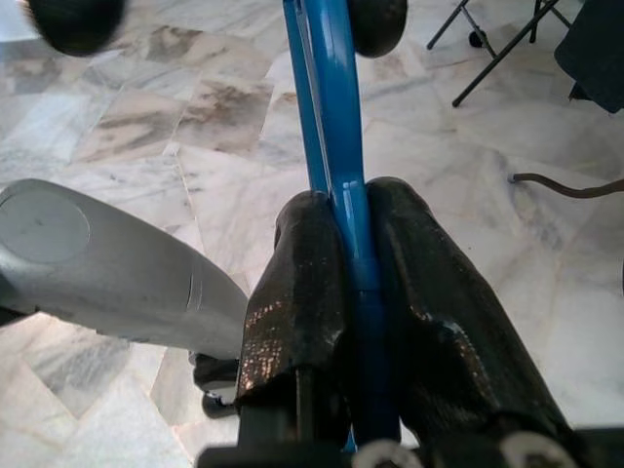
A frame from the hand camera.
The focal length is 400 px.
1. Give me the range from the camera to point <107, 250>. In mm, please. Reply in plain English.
Estimated at 269 mm.
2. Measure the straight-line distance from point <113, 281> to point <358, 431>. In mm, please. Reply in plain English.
Roughly 250 mm.
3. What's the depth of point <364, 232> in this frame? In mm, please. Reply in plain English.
Depth: 77 mm.
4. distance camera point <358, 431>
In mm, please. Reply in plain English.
I'd say 68 mm.
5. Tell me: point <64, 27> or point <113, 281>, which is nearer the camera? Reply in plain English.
It's point <64, 27>.
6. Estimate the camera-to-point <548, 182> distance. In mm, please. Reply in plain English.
Point <548, 182> sits about 1107 mm away.
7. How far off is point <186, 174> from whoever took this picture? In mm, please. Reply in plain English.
Looks like 1309 mm.
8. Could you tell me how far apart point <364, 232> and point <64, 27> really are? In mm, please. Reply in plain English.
Somewhere around 89 mm.
